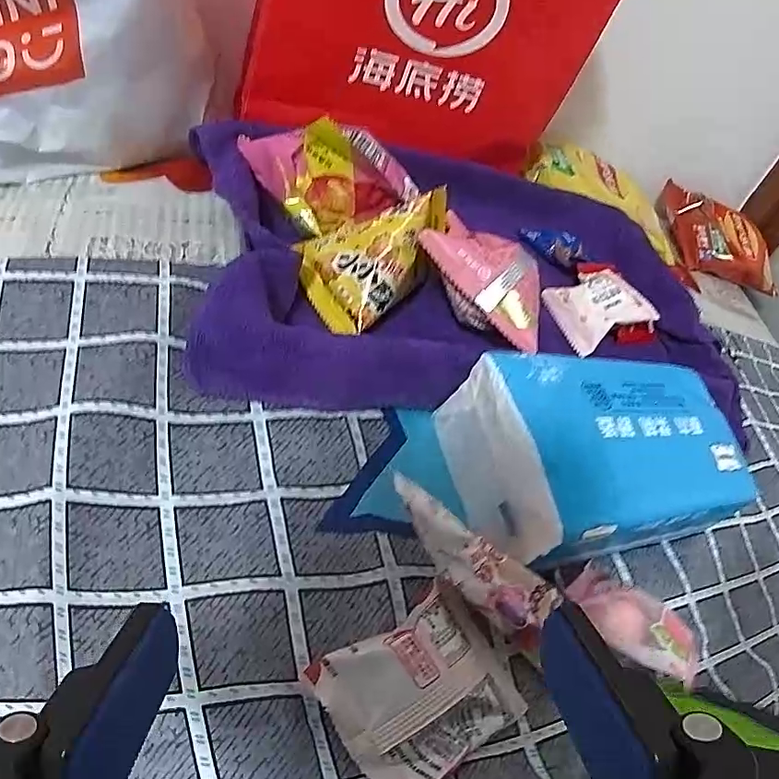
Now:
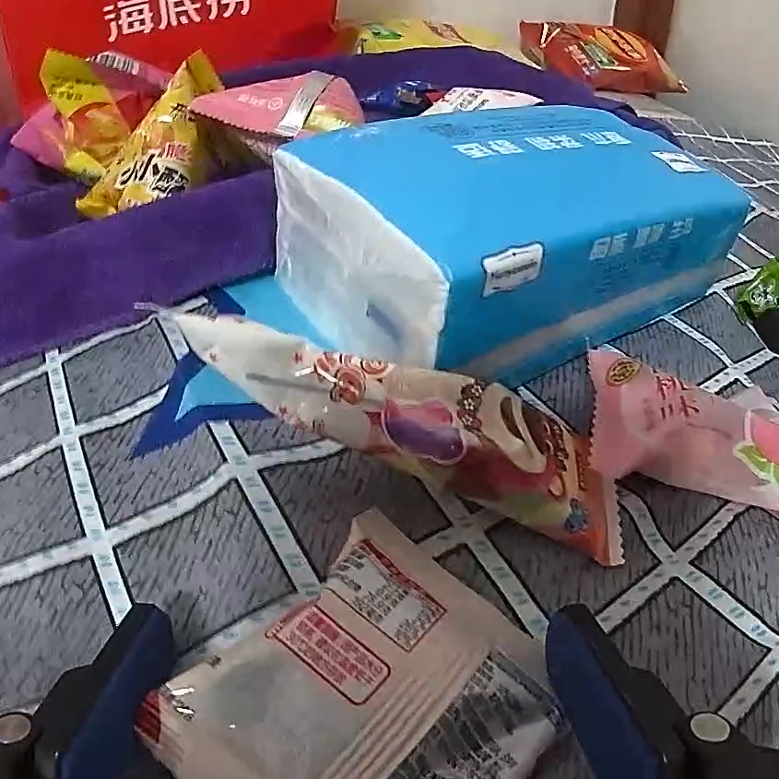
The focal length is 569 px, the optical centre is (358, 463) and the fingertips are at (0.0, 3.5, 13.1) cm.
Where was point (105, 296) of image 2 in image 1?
[314, 385]
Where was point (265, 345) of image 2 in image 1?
[452, 534]
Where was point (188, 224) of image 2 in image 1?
[398, 365]
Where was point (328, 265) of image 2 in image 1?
[485, 457]
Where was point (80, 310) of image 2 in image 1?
[291, 386]
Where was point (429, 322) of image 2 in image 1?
[538, 545]
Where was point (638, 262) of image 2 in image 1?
[666, 526]
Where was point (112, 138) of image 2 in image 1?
[337, 210]
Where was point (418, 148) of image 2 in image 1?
[575, 409]
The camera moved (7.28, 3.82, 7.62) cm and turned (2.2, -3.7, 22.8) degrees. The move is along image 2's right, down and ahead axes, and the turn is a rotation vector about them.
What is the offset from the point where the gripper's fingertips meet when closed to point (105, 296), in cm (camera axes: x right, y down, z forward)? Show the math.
Match in image 1: (314, 385)
Lens distortion: too large to triangulate
Depth by eye ≈ 17.1 cm
Right of the camera ≈ -8.5 cm
Down from the camera ≈ -5.6 cm
From the fingertips = (right, down, depth) - fingertips = (-8.5, -5.6, 17.1) - (0.0, 3.5, 13.1) = (-8.5, -9.1, 4.0) cm
Is that point where the fingertips would close? no
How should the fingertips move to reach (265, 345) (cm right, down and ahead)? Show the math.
Match in image 1: (452, 534)
Lens distortion: small
With the camera's turn undone = (452, 534) rotated by (-2.2, 3.7, -22.8) degrees = (515, 507)
Disparity in x = 515 - 265 = 250 px
Pixels from centre = 515 - 358 = 157 px
Depth = (focal length * move right - pixels from centre * move ahead) / disparity = (569 * 7.28 - 157 * 7.62) / 250 = (4142.32 - 1196.34) / 250 = 2945.98 / 250 = 11.8 cm
Right of the camera = (x - centre x) * depth / focal length = (265 - 358) * 11.8 / 569 = -1.9 cm
Down from the camera = (y - centre y) * depth / focal length = (345 - 463) * 11.8 / 569 = -2.4 cm
From the fingertips = (right, down, depth) - fingertips = (-1.9, -2.4, 11.8) - (0.0, 3.5, 13.1) = (-1.9, -5.9, -1.3) cm
Is that point where the fingertips would close? no
